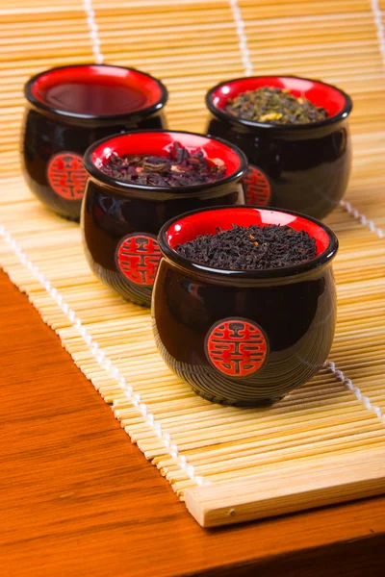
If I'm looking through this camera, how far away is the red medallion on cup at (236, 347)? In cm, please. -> 50.5 cm.
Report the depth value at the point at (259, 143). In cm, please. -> 64.3 cm.
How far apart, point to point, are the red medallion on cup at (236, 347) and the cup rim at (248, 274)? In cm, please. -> 2.8 cm.
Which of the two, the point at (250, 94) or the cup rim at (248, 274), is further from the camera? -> The point at (250, 94).
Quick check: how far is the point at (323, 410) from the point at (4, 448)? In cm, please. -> 11.8 cm.
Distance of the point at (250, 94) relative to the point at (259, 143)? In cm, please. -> 4.5 cm.
